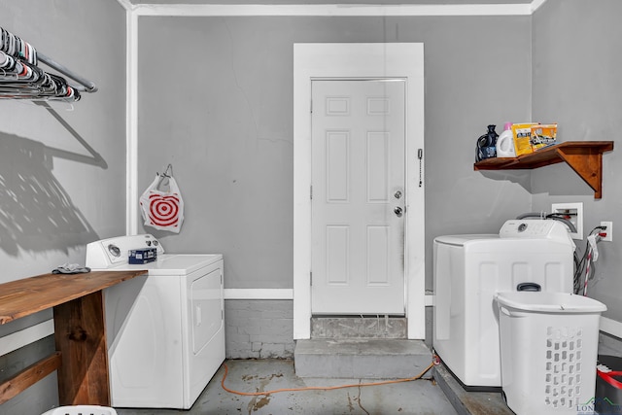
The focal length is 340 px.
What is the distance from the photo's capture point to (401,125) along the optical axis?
2.45 meters

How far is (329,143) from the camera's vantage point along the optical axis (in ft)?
8.09

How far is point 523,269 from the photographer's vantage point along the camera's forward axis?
183cm

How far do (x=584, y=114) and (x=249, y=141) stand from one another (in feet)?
6.99

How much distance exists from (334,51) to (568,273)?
2.03 m

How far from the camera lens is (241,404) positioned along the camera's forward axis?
6.40ft

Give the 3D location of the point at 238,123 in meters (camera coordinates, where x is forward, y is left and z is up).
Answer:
(2.49, 0.54, 0.62)

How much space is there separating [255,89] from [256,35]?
0.40 m

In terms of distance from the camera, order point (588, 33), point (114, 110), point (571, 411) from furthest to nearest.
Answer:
point (114, 110) > point (588, 33) > point (571, 411)

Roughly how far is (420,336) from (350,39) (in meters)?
2.24

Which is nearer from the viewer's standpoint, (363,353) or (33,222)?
(33,222)

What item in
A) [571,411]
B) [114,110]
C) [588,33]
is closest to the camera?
[571,411]

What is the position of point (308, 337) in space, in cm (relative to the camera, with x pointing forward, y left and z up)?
(245, 2, -95)

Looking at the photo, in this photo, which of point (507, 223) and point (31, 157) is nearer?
point (31, 157)

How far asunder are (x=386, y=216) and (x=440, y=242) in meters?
0.42

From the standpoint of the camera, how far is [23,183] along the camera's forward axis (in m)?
1.60

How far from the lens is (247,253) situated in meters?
2.50

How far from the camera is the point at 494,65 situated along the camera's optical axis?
2463 mm

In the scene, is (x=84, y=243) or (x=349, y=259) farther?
(x=349, y=259)

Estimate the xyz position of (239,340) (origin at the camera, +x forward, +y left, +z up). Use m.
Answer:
(2.48, 0.53, -0.99)

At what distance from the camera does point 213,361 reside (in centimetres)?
220

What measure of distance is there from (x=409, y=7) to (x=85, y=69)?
7.26 feet

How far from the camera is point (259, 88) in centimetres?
248
